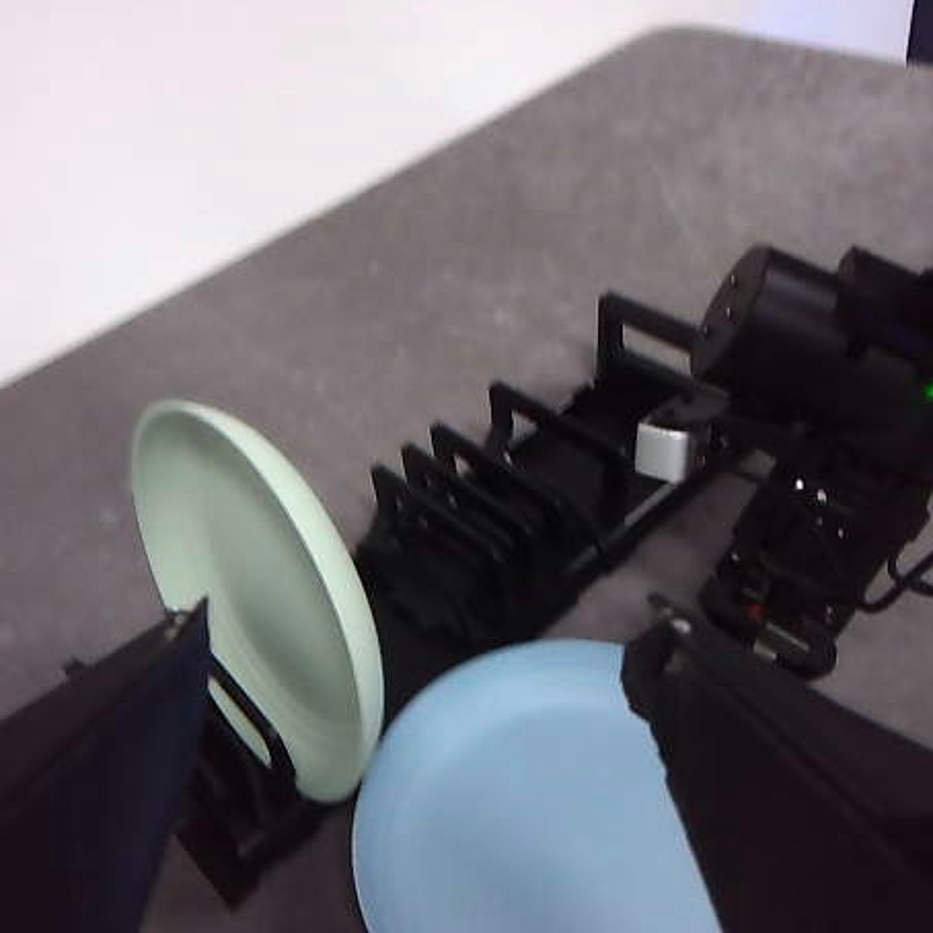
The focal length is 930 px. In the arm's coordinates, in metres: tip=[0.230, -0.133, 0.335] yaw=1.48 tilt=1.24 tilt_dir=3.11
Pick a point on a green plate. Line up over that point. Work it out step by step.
Green plate: pixel (257, 582)
Where the gripper would land: below the image
Offset right in the image: about -0.132 m
Offset up in the image: about 0.236 m
Image right, in the arm's axes = (cos(yaw), sin(yaw)) = (cos(1.48), sin(1.48)) = (0.091, 0.996)
Image up, in the arm's axes = (-sin(yaw), cos(yaw)) = (-0.996, 0.091)
Move = offset right * image right + offset up * image up = -0.132 * (0.091, 0.996) + 0.236 * (-0.996, 0.091) = (-0.247, -0.110) m
Goal = tip + move = (0.230, -0.133) + (-0.247, -0.110) = (-0.017, -0.243) m
Length of the move = sqrt((-0.247)^2 + (-0.110)^2) = 0.270 m
Lined up already (within 0.02 m)? 0.270 >= 0.02, so no
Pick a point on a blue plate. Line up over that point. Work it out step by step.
Blue plate: pixel (525, 800)
Where the gripper would land: below the image
Offset right in the image: about -0.013 m
Offset up in the image: about 0.157 m
Image right, in the arm's axes = (cos(yaw), sin(yaw)) = (cos(1.48), sin(1.48)) = (0.091, 0.996)
Image up, in the arm's axes = (-sin(yaw), cos(yaw)) = (-0.996, 0.091)
Move = offset right * image right + offset up * image up = -0.013 * (0.091, 0.996) + 0.157 * (-0.996, 0.091) = (-0.158, 0.001) m
Goal = tip + move = (0.230, -0.133) + (-0.158, 0.001) = (0.072, -0.132) m
Length of the move = sqrt((-0.158)^2 + 0.001^2) = 0.158 m
Lined up already (within 0.02 m)? 0.158 >= 0.02, so no
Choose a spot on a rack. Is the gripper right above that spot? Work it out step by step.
Rack: pixel (555, 494)
Where the gripper would land: below the image
Offset right in the image: about 0.025 m
Offset up in the image: about 0.279 m
Image right, in the arm's axes = (cos(yaw), sin(yaw)) = (cos(1.48), sin(1.48)) = (0.091, 0.996)
Image up, in the arm's axes = (-sin(yaw), cos(yaw)) = (-0.996, 0.091)
Move = offset right * image right + offset up * image up = 0.025 * (0.091, 0.996) + 0.279 * (-0.996, 0.091) = (-0.276, 0.050) m
Goal = tip + move = (0.230, -0.133) + (-0.276, 0.050) = (-0.046, -0.083) m
Length of the move = sqrt((-0.276)^2 + 0.050^2) = 0.280 m
Lined up (within 0.02 m)? 0.280 >= 0.02, so no
